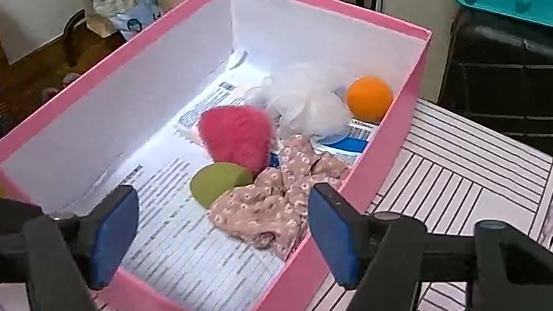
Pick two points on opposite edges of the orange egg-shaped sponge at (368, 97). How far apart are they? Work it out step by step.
Real size ≈ 4.0 cm
Edge pixels: (357, 118), (379, 78)
Size in pixels = √((379 − 357)² + (118 − 78)²) = 46 px
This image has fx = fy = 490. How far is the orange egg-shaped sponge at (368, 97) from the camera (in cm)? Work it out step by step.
Depth = focal length × real size ÷ size in pixels = 490 × 4.0 ÷ 46 = 42.6 cm
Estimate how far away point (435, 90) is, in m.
1.16
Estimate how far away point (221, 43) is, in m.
0.49
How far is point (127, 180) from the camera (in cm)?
40.9
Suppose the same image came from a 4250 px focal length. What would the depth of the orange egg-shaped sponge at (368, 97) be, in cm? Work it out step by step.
Depth = focal length × real size ÷ size in pixels = 4250 × 4.0 ÷ 46 = 369.6 cm
